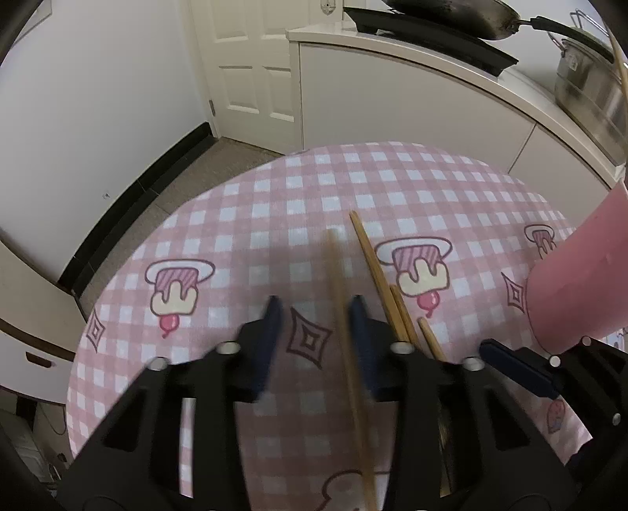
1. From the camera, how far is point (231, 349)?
Roughly 7.7 cm.
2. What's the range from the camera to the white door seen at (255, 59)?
Maybe 83.6 cm.
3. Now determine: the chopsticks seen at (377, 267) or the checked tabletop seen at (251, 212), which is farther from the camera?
The checked tabletop lies farther out.
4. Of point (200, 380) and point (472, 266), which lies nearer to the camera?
Point (200, 380) is closer to the camera.
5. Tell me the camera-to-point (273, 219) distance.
Somewhere near 15.8 cm.
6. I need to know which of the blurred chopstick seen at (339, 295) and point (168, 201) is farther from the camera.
Point (168, 201) lies farther out.
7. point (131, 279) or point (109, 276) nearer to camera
Closer: point (131, 279)
